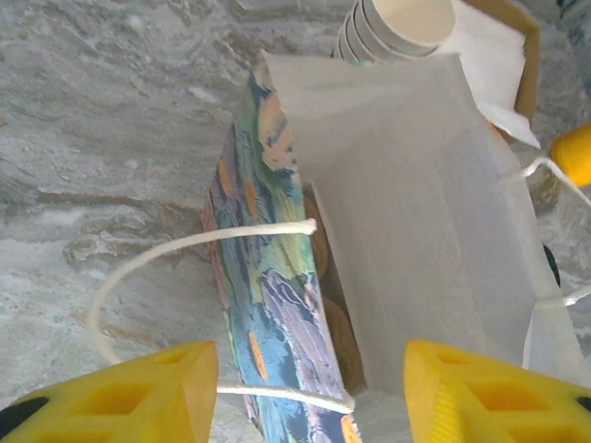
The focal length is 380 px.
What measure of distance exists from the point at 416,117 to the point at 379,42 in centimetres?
12.5

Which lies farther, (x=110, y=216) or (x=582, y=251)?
(x=582, y=251)

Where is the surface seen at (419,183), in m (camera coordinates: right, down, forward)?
(0.083, -0.026, 0.251)

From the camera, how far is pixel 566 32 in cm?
69.3

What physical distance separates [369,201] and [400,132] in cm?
7.1

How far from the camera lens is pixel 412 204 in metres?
0.262

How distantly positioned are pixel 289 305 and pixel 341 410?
0.055 meters

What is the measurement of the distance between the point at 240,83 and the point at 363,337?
0.318 meters

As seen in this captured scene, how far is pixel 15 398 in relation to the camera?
31.9cm

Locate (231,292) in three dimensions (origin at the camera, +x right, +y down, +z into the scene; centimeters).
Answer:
(-5.3, 5.9, 32.0)

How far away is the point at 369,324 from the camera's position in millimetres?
346

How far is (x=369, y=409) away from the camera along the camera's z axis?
297 mm

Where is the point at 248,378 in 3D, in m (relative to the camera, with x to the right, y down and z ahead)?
(-0.040, 0.133, 0.322)

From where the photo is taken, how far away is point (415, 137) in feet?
0.797

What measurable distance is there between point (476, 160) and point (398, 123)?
6.2cm

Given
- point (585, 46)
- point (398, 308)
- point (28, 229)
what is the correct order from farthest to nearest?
point (585, 46), point (28, 229), point (398, 308)

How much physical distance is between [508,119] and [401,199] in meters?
0.320

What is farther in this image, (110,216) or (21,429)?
(110,216)

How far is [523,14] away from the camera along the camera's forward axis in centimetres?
56.6

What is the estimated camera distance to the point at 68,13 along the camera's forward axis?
41.0 cm

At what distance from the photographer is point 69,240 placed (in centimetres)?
35.9

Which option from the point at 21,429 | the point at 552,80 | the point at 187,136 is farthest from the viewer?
the point at 552,80

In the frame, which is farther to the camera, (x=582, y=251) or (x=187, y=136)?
(x=582, y=251)
